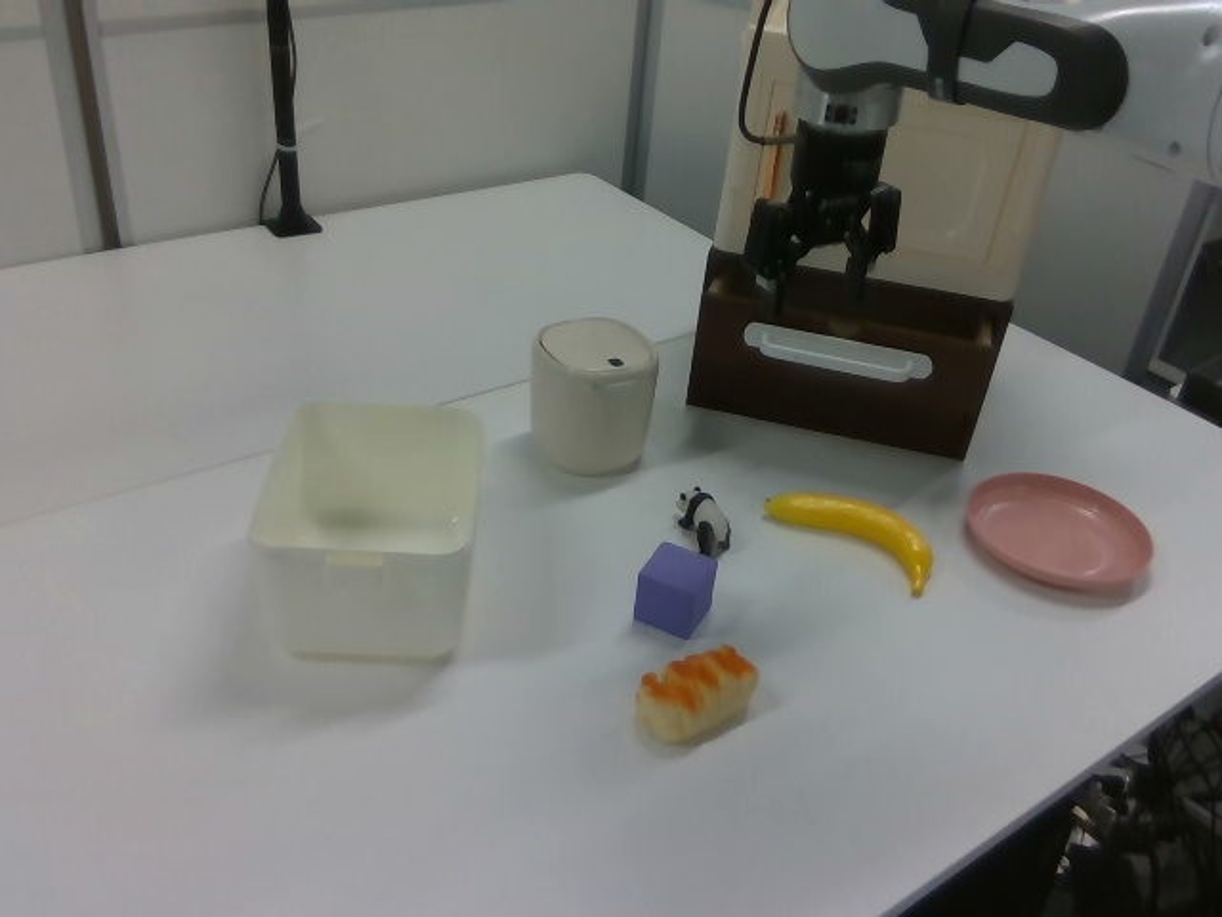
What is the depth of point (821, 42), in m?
0.789
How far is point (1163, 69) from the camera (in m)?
0.653
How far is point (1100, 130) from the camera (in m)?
0.687
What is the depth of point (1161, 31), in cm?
65.3
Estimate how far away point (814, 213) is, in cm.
99.0
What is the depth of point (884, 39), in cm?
75.7
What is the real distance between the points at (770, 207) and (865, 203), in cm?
9.8
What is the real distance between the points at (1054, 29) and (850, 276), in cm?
40.6
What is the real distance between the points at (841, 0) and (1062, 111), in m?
0.172
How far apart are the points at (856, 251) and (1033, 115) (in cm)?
36.0
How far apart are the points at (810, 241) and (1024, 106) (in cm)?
30.5
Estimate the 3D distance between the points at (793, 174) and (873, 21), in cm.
23.2
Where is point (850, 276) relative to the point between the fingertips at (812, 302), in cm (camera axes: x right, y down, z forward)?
3.7, -2.6, 1.3
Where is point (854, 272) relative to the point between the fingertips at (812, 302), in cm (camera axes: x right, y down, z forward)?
4.0, -2.9, 0.7
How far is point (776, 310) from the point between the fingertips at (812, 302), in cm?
5.0
